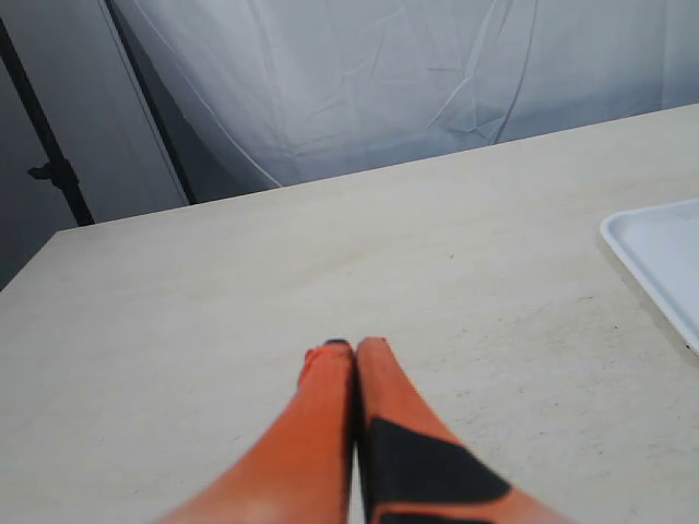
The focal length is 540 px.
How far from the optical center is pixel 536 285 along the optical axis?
1.460 ft

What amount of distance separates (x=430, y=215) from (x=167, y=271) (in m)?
0.292

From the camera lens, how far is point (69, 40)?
2.592 ft

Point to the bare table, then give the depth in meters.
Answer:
(220,283), 0.545 meters

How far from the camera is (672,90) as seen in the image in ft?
2.466

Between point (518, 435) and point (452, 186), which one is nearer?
point (518, 435)

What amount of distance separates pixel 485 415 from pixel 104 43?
724 millimetres

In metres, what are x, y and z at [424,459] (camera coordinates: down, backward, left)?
(0.029, -0.072, -0.010)

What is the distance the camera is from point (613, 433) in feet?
1.041

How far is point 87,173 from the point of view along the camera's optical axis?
3.033 feet

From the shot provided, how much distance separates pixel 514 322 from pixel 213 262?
32.6cm

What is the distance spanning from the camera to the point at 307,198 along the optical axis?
68.8 cm

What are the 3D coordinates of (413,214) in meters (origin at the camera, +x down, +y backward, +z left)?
(-0.026, -0.590, -0.072)

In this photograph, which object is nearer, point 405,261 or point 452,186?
point 405,261

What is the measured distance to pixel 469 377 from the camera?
1.227 feet

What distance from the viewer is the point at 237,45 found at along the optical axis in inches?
28.23

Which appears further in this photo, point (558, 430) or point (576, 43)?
point (576, 43)

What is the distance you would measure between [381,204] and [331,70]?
0.735ft
